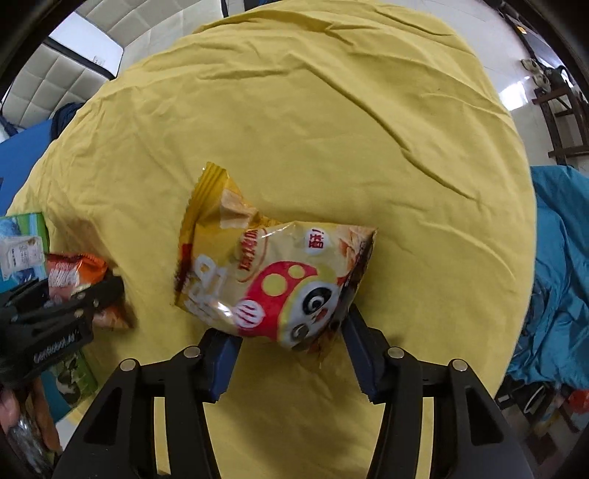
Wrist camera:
Query: Where along the depth axis is the yellow panda snack bag near (280, 273), counting from the camera in mm? Digits only.
Result: 71
Query: Which sits further from the lens, the point at (192, 74) or the point at (379, 406)?
Result: point at (379, 406)
Query: what is distance of the point at (287, 87) to the camera
Use mm. Digits only.
Result: 89
Query: Identify the one closer to the camera: the point at (348, 130) or the point at (317, 405).
Result: point at (348, 130)
Query: Give me the depth of the point at (447, 132). Use mm. Digits only.
Result: 82
Query: How far is the point at (232, 401) from me, looking through this camera in mm? Digits only.
Result: 129
